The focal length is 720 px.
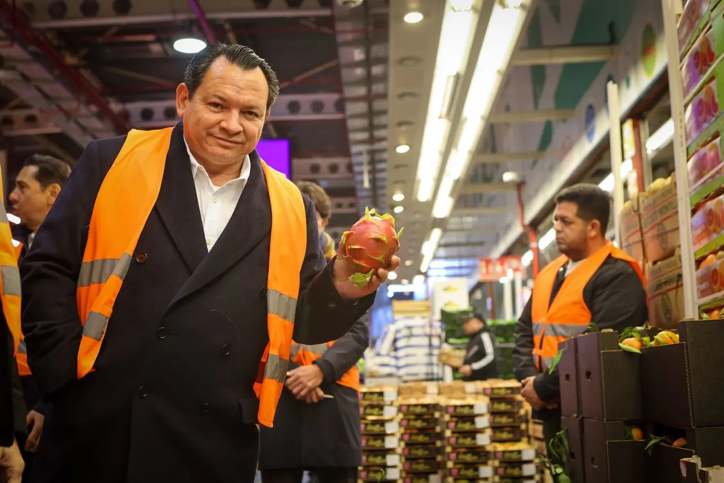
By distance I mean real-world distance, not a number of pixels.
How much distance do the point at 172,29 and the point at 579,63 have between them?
5.42 metres

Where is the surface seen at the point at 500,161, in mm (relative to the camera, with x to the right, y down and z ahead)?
(2496, -1438, 13023)

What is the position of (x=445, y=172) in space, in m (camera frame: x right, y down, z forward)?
(1.32, -1.08, 11.42)

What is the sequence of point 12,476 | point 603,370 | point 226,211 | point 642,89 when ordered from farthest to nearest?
1. point 642,89
2. point 603,370
3. point 226,211
4. point 12,476

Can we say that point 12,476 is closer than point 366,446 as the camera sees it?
Yes

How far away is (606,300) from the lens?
12.9ft

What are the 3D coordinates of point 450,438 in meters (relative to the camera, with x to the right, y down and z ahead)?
(0.88, 1.97, 7.23)

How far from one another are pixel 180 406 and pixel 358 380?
1996mm

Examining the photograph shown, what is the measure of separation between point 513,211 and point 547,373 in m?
12.3

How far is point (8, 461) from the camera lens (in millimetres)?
1740

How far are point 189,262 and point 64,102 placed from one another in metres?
8.94

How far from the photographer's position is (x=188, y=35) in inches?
348

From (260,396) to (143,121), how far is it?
33.4 feet

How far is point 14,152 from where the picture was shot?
1298cm

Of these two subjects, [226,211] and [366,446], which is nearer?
[226,211]

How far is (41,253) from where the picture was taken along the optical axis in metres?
1.85

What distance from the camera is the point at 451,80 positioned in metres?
7.85

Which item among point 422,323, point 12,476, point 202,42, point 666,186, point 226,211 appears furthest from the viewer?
point 422,323

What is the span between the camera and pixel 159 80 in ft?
36.2

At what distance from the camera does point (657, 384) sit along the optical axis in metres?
2.81

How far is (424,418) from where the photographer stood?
294 inches

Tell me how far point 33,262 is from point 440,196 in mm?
11454
